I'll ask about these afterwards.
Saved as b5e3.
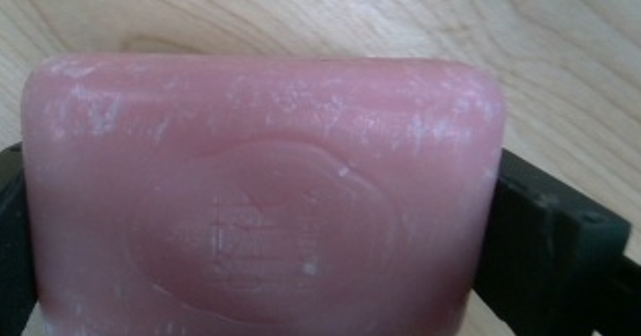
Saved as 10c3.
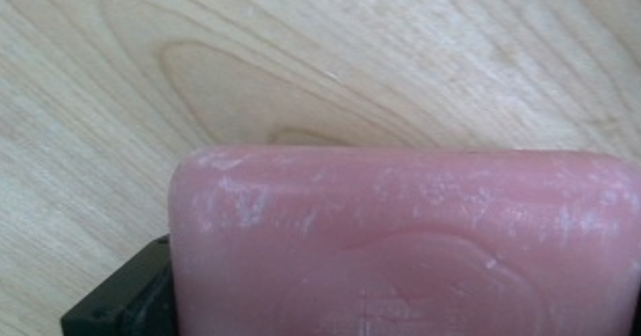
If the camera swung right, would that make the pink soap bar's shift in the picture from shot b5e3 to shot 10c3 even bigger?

no

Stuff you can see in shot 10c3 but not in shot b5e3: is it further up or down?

up

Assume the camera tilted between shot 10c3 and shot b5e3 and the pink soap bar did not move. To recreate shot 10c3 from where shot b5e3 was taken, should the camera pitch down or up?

up

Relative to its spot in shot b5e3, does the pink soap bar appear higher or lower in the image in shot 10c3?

lower

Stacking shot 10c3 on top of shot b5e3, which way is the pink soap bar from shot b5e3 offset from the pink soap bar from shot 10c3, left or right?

left

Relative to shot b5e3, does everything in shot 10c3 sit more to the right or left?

right

